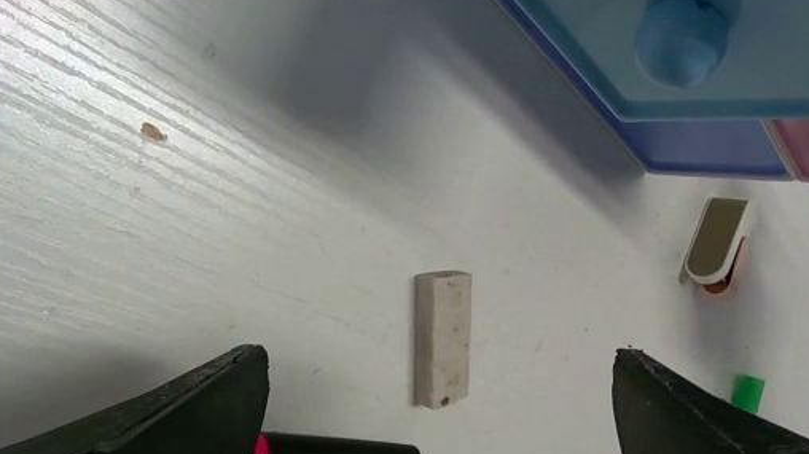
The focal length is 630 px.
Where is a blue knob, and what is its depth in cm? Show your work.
Pixel: (682, 39)
Edge pixels: (640, 23), (720, 59)
Size in the image = √((720 - 640)² + (59 - 23)²) = 88 px
Actual size ≈ 1.8 cm
Depth = focal length · actual size / size in the image = 630 · 1.8 / 88 = 12.9 cm
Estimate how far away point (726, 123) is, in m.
0.273
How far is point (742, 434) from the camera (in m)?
0.091
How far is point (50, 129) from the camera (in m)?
0.155
